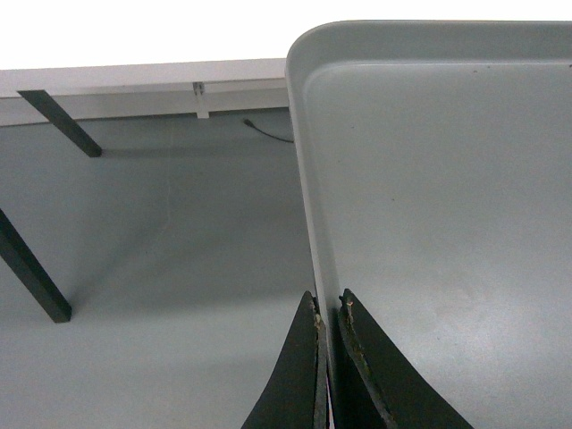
[request] What distance is the spot at (433, 404) from the camera at? Report lengths in m.
[reply] 0.062
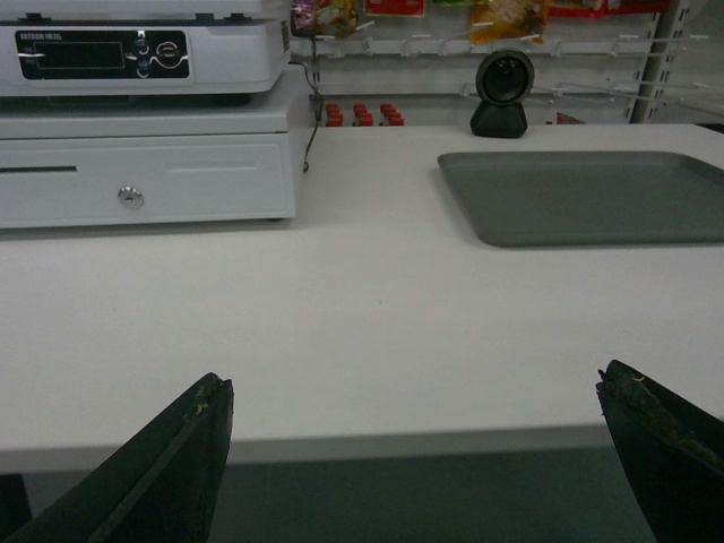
[request] What distance is the spot at (376, 381) from the camera at? Report lengths in m.
[reply] 0.272
